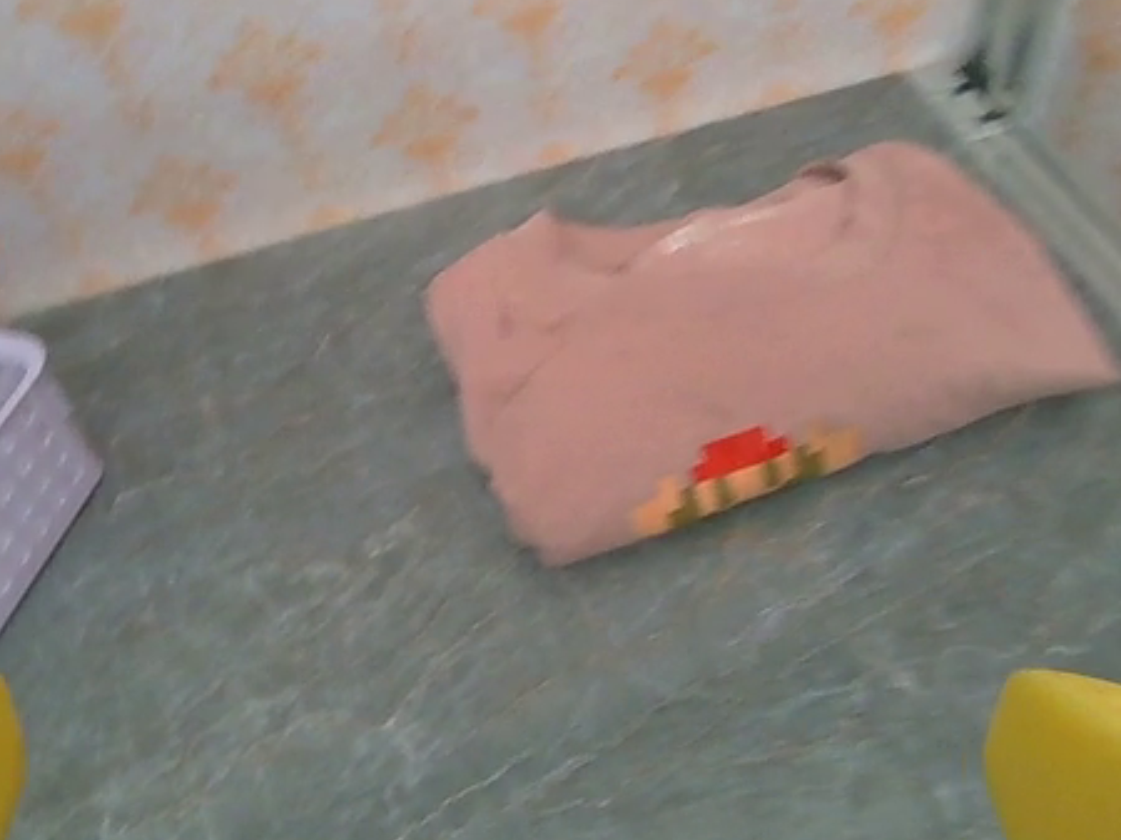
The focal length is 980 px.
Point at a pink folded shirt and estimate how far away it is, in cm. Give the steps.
Location: (763, 385)
Endpoints: (461, 420), (1028, 231)
Span in the image = sqrt((1028 - 461)**2 + (420 - 231)**2) = 598 px
Actual span ~ 26.3 cm
Distance from the camera = focal length * actual span / span in the image = 980 * 26.3 / 598 = 43.1 cm
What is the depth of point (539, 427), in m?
0.406
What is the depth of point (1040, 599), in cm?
36.3
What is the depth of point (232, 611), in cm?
41.7
